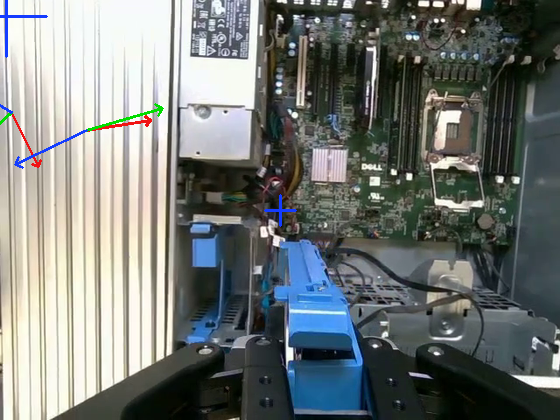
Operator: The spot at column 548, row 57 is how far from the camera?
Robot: 0.401 m
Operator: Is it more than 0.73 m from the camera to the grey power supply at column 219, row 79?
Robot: No
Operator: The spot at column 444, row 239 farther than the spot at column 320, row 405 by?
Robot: 0.355 m
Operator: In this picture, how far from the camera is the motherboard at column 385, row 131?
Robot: 0.439 m
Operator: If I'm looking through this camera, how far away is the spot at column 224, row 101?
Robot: 0.296 m
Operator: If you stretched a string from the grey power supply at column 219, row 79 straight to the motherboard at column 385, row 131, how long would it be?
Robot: 0.237 m
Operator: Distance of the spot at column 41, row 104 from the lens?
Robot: 0.470 m
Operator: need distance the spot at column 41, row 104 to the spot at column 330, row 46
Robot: 0.400 m
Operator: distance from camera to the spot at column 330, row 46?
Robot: 0.429 m
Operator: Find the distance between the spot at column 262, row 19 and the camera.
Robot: 0.320 m
